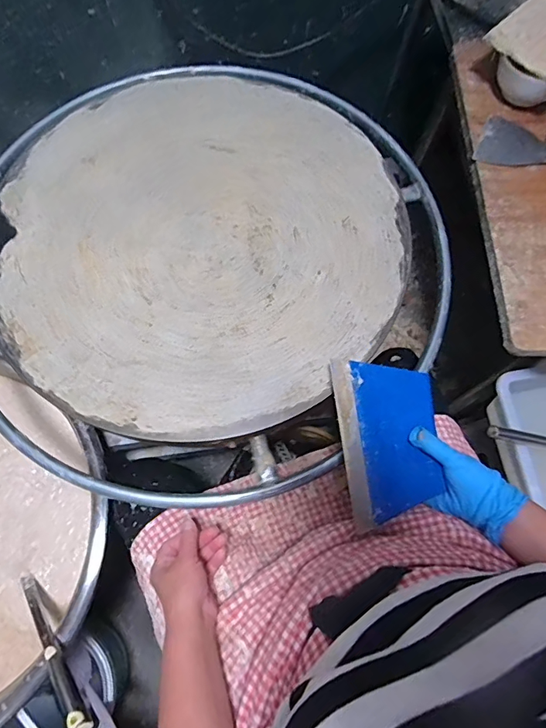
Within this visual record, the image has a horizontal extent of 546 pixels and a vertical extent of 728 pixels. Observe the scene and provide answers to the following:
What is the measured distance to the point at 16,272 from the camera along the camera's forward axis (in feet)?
1.937

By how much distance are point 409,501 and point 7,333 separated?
21.00 inches

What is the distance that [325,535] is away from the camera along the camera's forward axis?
52.6 centimetres

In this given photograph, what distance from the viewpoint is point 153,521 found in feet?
1.842

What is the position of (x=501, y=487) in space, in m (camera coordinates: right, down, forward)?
(0.252, 0.138, 0.504)

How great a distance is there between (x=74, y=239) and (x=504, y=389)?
2.215 ft

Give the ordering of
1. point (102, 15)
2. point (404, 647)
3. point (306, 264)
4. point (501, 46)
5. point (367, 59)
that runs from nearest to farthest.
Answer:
point (404, 647)
point (306, 264)
point (501, 46)
point (102, 15)
point (367, 59)

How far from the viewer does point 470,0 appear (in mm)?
875

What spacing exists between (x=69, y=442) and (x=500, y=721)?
0.698m

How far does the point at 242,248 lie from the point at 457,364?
0.834 m

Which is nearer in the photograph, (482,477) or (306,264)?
(482,477)

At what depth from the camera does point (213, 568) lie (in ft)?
1.700

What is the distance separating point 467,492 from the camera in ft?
1.673

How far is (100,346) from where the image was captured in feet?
1.828

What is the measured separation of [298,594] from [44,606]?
0.432m

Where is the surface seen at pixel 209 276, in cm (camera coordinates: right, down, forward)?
(-8.5, -11.5, 59.6)

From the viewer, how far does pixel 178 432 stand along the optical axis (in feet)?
1.693

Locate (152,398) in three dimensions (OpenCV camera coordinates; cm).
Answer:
(-14.5, 4.2, 53.5)

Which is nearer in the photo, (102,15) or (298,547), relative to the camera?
(298,547)

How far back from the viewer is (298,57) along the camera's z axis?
1077 mm

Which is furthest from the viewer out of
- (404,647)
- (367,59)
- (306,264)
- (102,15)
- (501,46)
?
(367,59)

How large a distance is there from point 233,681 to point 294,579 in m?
0.121

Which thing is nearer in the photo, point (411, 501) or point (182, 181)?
point (411, 501)
